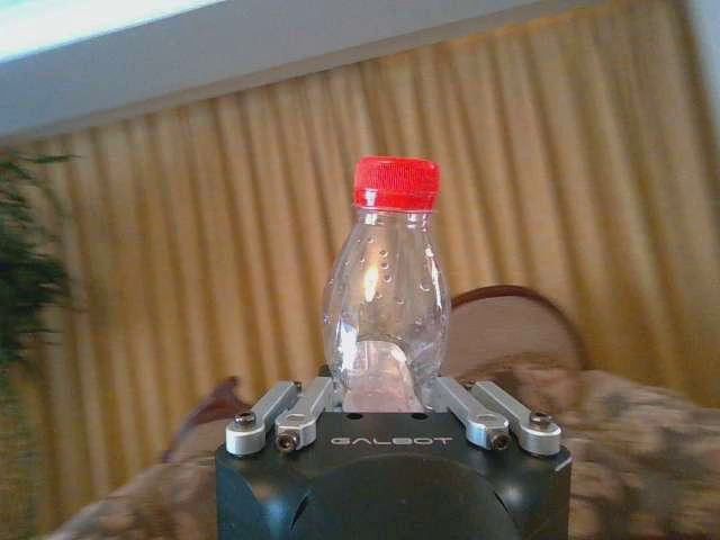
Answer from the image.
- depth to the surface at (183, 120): 2.45 m
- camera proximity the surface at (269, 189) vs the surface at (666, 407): the surface at (666, 407)
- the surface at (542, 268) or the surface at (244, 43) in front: the surface at (244, 43)
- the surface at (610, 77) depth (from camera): 2.17 m
